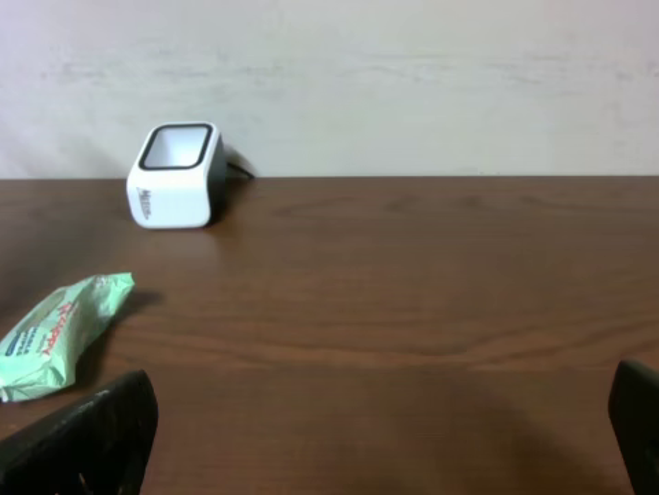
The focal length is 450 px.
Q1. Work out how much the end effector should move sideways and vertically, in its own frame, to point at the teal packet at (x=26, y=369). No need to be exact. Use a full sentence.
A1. In gripper coordinates, pointing the fingers straight at the teal packet at (x=26, y=369) calls for a shift of 23 cm to the left and 12 cm down.

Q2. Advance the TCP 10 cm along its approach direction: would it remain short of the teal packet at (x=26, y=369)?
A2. yes

